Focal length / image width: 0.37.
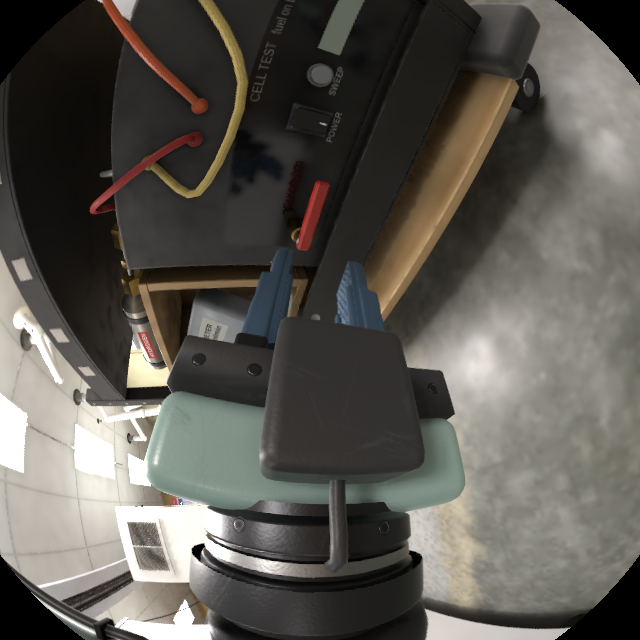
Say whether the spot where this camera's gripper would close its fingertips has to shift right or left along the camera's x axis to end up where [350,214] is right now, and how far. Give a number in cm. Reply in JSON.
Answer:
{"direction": "right", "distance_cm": 3.4}

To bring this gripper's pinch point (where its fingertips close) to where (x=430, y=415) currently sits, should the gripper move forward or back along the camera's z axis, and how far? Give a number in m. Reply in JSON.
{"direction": "back", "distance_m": 0.087}

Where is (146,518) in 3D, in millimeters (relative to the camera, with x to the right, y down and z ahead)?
(-1280, 1464, 986)

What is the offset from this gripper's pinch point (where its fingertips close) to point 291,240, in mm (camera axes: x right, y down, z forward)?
(-30, -58, 101)

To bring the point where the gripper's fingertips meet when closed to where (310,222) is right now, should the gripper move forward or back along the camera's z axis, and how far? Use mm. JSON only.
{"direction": "forward", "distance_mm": 45}

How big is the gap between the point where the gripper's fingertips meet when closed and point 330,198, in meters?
0.122

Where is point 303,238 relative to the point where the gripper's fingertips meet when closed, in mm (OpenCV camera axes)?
(-13, -44, 56)

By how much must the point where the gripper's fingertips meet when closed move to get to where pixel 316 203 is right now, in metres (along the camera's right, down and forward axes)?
(-0.001, -0.068, 0.031)

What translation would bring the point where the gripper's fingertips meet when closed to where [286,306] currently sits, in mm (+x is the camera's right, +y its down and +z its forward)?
(-13, 25, -49)

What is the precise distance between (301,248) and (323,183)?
66 millimetres

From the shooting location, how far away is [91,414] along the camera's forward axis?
207.8 cm

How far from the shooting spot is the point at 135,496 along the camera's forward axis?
2543 millimetres

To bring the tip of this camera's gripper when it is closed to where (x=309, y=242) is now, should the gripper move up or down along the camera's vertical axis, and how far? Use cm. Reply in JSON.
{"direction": "up", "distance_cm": 4.2}

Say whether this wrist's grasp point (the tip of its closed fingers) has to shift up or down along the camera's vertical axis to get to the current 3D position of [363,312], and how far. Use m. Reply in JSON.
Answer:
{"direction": "down", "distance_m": 0.027}

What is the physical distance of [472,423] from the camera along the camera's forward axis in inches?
12.43

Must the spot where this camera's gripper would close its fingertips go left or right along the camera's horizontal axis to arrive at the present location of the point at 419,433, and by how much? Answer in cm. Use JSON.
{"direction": "right", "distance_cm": 2.2}

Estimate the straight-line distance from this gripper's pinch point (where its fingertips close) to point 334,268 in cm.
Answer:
14.2

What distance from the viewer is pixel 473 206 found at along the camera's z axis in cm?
29.4
